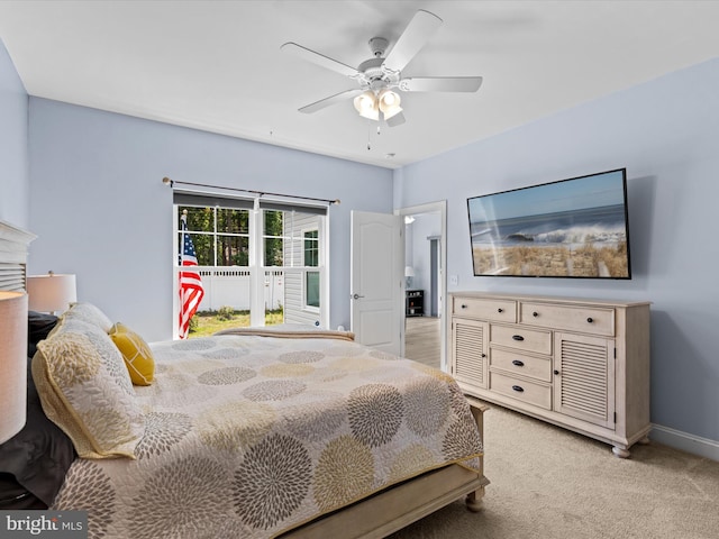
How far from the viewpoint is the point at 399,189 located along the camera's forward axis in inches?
206

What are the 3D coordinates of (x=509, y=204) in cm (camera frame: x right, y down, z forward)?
(147, -63, 367)

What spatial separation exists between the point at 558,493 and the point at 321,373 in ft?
5.12

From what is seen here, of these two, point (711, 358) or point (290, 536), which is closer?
point (290, 536)

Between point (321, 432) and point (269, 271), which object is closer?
point (321, 432)

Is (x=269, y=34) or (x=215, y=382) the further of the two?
(x=269, y=34)

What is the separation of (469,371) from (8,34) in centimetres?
424

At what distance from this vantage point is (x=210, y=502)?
1.26 meters

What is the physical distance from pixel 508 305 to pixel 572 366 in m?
0.69

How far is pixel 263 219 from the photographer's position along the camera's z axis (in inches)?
170

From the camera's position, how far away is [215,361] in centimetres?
222

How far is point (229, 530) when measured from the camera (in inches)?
50.0

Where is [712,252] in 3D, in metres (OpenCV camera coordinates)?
(2.40, -0.12, 2.55)

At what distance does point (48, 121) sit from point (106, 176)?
558 mm

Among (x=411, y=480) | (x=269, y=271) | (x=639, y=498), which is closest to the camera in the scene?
(x=411, y=480)

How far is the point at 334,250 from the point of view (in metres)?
4.76

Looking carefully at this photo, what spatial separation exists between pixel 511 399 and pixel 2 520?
3277mm

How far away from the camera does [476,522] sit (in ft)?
6.33

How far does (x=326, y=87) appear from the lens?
114 inches

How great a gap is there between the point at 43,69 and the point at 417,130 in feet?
10.0

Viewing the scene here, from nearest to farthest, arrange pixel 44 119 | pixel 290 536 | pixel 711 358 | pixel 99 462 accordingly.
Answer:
1. pixel 99 462
2. pixel 290 536
3. pixel 711 358
4. pixel 44 119

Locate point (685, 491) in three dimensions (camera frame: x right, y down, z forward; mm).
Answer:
(1900, 1292, 2188)

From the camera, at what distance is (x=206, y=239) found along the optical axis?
13.1ft
